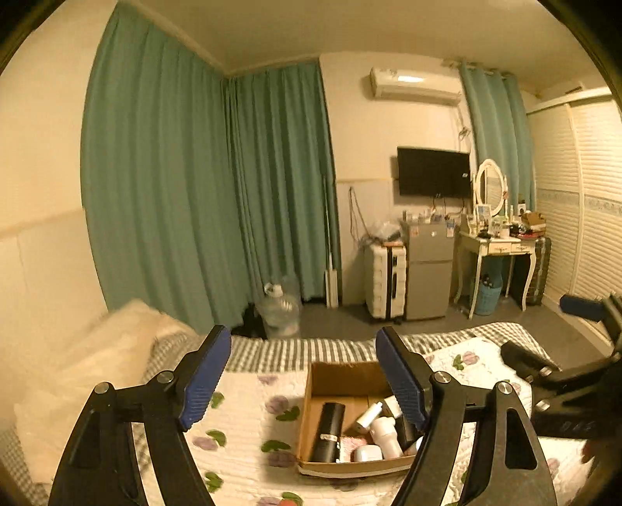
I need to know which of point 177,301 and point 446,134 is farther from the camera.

point 446,134

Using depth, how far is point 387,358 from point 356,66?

approximately 2.5 meters

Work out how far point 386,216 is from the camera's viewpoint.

approximately 2.0 meters

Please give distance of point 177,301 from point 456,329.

approximately 2.1 meters

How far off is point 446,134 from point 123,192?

approximately 2.5 meters

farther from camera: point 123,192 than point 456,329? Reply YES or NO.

NO

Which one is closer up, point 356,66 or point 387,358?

point 387,358

